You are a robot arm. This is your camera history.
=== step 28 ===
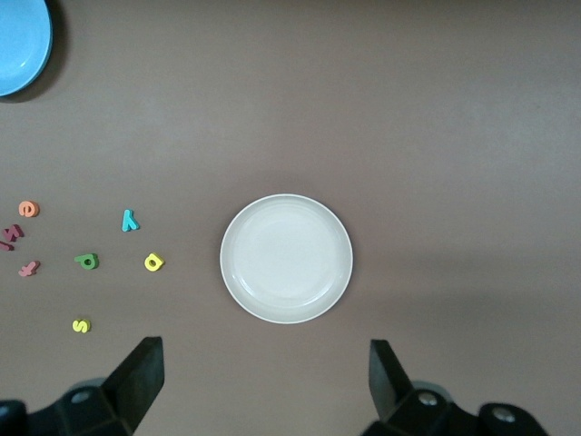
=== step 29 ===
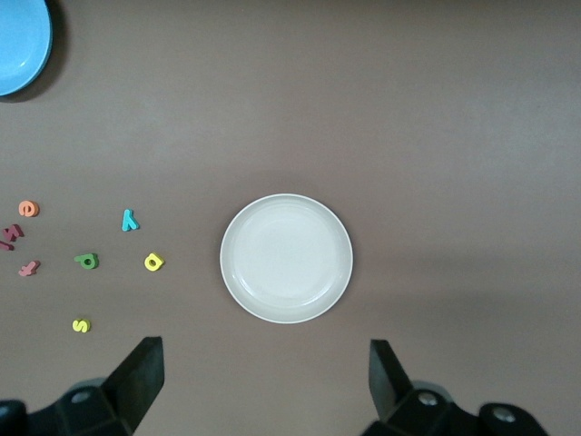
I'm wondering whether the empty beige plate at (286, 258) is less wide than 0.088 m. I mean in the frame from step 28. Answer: no
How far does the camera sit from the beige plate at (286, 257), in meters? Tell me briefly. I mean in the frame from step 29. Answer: The beige plate at (286, 257) lies at roughly 0.54 m from the camera.
